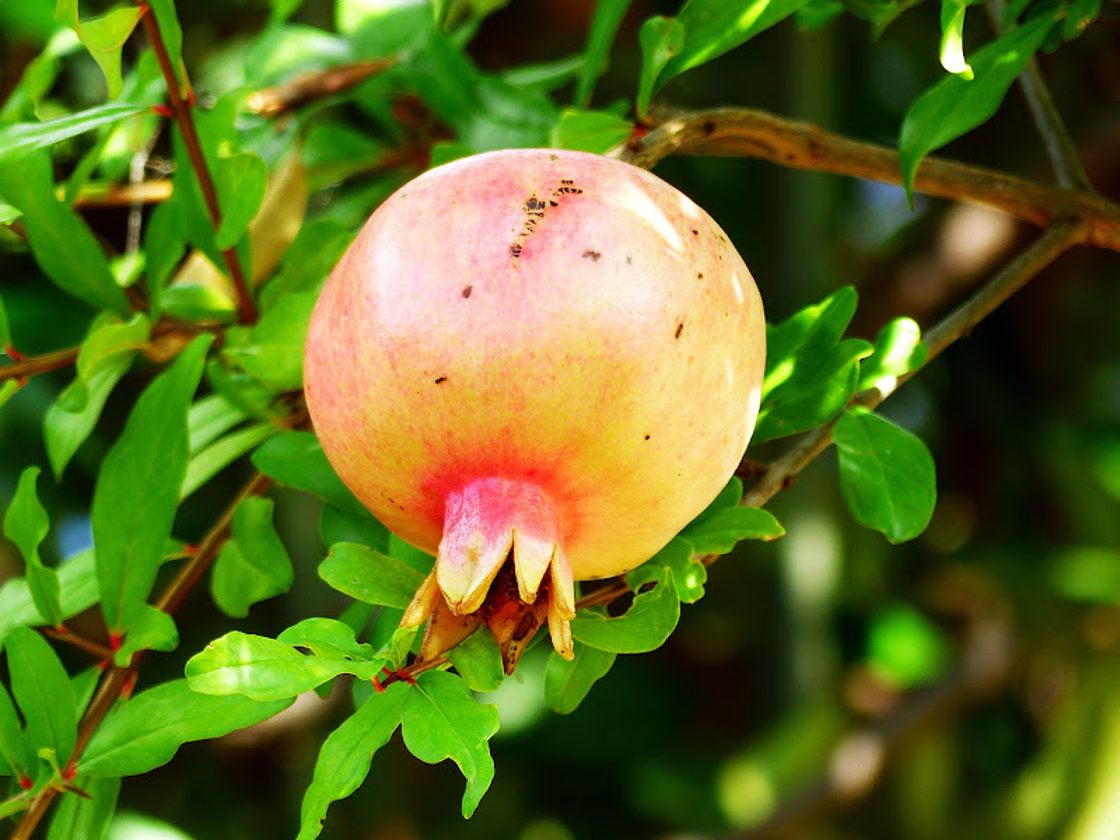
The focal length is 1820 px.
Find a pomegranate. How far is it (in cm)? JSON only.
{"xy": [535, 380], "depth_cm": 29.4}
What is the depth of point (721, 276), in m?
0.308
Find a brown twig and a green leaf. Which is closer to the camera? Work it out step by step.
Brown twig: at (314, 87), depth ≈ 46.6 cm
Green leaf: at (144, 489), depth ≈ 36.1 cm
Comparison: 36.1 < 46.6
Closer: green leaf
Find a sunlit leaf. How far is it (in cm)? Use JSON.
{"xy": [165, 727], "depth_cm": 33.5}
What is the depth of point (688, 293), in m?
0.301
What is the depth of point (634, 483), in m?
0.302
